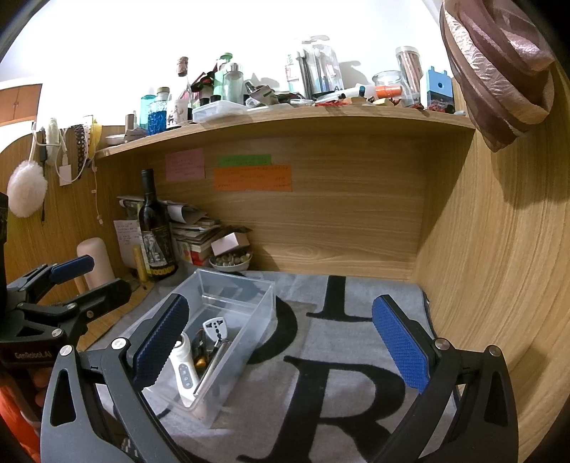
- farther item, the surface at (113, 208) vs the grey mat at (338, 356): surface at (113, 208)
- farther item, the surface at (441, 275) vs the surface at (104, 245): surface at (104, 245)
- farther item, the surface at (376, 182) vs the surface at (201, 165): surface at (201, 165)
